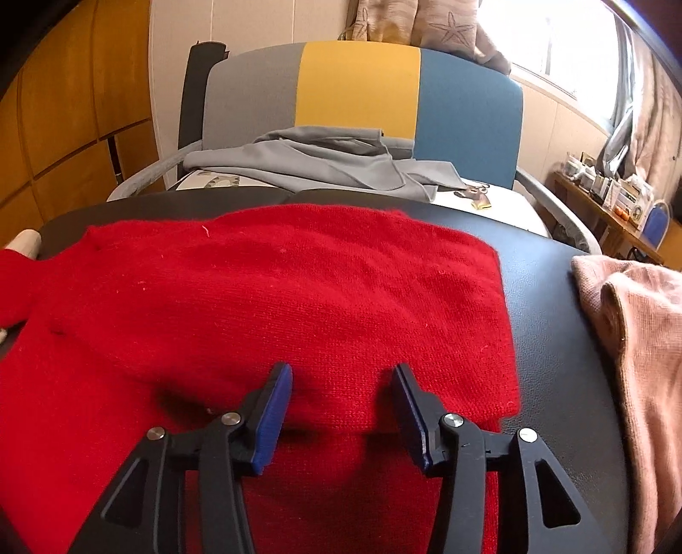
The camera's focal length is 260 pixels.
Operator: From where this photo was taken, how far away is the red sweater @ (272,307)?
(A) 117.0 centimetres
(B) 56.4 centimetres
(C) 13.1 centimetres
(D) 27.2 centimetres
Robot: C
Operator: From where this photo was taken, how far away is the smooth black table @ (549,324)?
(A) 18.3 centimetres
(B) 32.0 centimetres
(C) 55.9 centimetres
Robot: A
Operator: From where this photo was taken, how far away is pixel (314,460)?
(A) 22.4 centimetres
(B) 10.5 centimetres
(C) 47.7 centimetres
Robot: B
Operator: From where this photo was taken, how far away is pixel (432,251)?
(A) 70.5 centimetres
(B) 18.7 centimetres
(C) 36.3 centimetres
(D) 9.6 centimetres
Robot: B
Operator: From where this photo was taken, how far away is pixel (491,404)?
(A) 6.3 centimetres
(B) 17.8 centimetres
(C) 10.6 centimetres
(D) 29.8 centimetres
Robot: C
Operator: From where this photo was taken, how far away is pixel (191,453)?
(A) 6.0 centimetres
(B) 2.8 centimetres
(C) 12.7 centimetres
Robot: A
